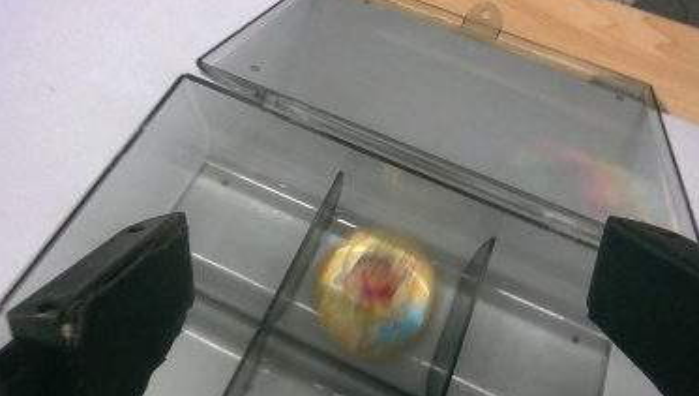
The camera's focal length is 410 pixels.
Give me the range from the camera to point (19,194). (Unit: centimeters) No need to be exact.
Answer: 17 centimeters or so.
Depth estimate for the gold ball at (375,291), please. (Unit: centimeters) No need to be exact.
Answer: The camera is 15 centimeters from the gold ball at (375,291).
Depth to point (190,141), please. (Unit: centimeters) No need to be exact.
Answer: I'd estimate 16 centimeters.
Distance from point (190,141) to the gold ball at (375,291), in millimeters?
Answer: They're about 90 millimeters apart.
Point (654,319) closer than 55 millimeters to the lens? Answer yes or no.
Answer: No.
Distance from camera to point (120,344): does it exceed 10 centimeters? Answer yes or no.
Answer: No.
